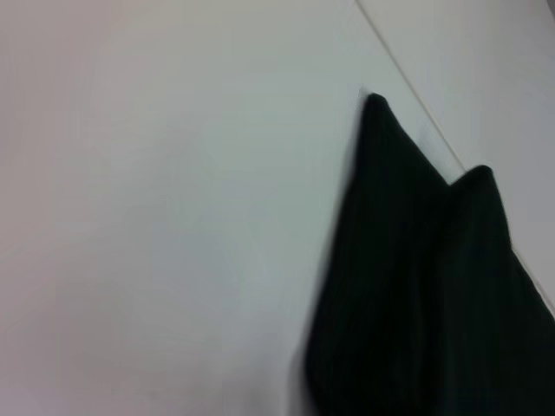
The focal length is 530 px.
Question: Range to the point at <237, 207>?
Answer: 204 mm.

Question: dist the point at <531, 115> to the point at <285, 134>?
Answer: 447 mm.

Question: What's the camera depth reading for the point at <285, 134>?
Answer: 240 mm.

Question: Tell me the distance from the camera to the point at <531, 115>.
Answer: 583 mm.

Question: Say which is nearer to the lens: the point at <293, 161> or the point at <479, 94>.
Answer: The point at <293, 161>.

